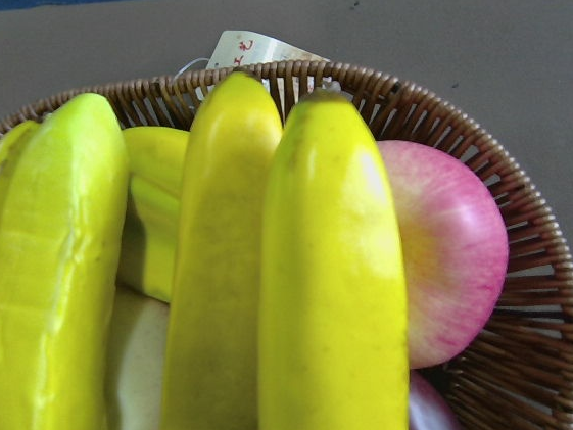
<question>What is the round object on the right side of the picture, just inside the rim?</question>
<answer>It is a pink apple, possibly an artificial one.</answer>
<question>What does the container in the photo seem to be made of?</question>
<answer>Brown woven wicker</answer>
<question>What's the distance between the spot located at x=435, y=429 and the pink apple located at x=449, y=252 (cm)?</question>
<answer>7.1</answer>
<question>Looking at this photo, what's the depth of the spot located at x=435, y=429 (cm)?</question>
<answer>17.1</answer>
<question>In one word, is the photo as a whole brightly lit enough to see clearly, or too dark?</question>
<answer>Bright</answer>
